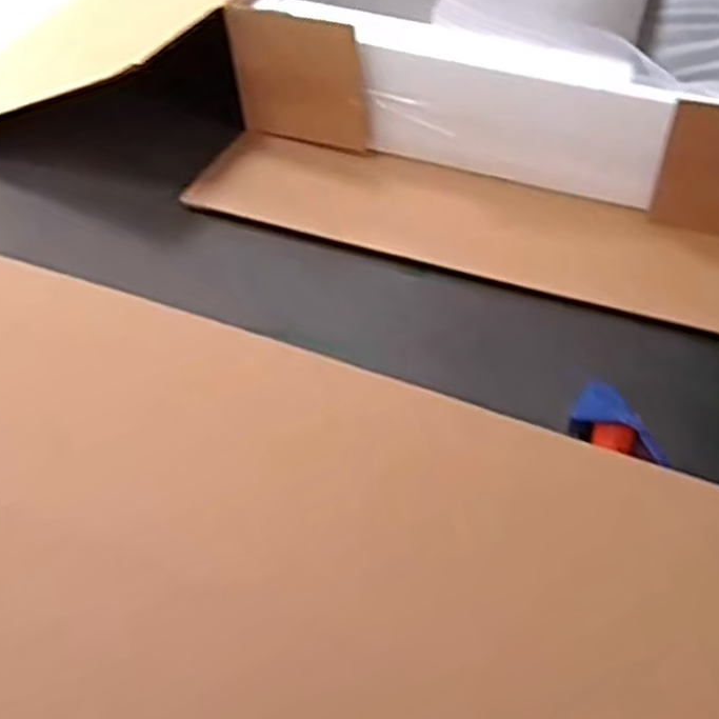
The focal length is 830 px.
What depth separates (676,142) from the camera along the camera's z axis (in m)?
0.749

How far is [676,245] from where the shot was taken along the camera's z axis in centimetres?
75.1

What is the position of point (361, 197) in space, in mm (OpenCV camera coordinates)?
(3, -172, 844)

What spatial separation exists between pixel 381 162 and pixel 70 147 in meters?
0.320

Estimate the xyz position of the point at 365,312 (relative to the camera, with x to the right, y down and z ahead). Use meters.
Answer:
(0.007, -0.046, 0.717)

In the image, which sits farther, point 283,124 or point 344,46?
point 283,124

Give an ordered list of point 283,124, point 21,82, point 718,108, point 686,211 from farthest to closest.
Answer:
point 21,82 > point 283,124 > point 686,211 > point 718,108

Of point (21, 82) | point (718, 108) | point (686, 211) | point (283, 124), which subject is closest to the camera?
point (718, 108)

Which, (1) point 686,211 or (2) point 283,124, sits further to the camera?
(2) point 283,124

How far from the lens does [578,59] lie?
0.780 meters

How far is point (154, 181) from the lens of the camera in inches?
33.63

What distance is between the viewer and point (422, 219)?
802 mm

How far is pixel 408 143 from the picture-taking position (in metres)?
0.876

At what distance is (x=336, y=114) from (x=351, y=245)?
0.172 metres

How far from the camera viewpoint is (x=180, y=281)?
742mm

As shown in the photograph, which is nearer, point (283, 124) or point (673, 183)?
point (673, 183)

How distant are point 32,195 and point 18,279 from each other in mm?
315

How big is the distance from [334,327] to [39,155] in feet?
1.279

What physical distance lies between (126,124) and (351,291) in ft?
1.074

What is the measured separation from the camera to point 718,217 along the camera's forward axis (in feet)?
2.549

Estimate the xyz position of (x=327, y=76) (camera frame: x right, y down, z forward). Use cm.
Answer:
(-3.3, -29.8, 83.7)

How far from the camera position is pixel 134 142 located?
86.6 centimetres

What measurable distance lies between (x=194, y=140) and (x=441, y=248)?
30.3 centimetres
